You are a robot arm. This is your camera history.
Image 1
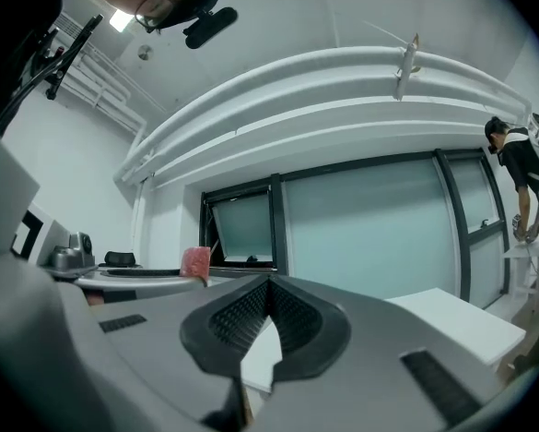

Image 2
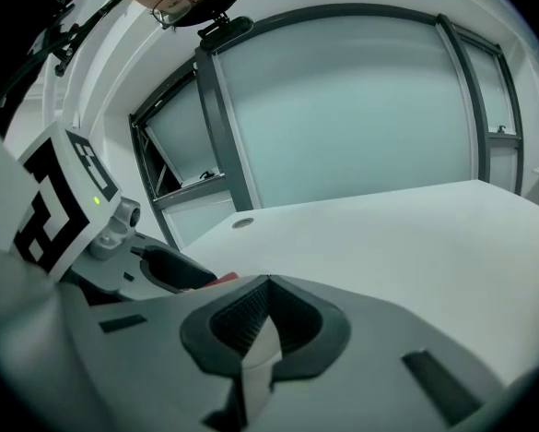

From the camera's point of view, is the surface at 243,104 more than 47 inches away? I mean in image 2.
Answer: no
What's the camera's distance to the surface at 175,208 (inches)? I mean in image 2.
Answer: 42
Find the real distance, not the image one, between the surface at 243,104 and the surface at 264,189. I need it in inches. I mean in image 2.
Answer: 20
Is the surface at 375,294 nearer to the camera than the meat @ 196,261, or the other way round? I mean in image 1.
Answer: meat @ 196,261
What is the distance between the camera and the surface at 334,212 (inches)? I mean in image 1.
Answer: 44
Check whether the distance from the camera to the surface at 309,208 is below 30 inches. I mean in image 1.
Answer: no
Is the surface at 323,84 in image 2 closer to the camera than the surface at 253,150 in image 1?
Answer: yes
